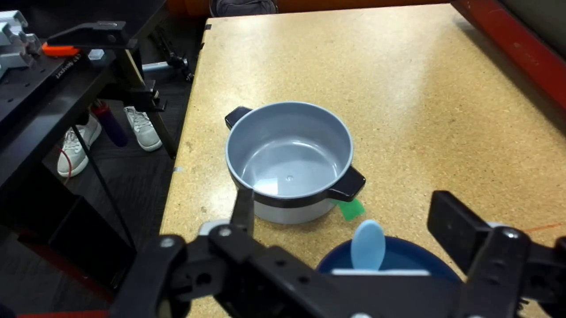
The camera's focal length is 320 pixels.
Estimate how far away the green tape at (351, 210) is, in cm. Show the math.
Real size: about 2.3 cm
Opposite edges: (341, 212), (359, 200)
Apparent size = sqrt((359 - 341)^2 + (212 - 200)^2) = 22 px
Depth = focal length * real size / apparent size = 320 * 2.3 / 22 = 33.5 cm
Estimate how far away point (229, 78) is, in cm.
47.8
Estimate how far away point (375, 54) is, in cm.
50.4
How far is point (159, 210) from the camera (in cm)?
115.3
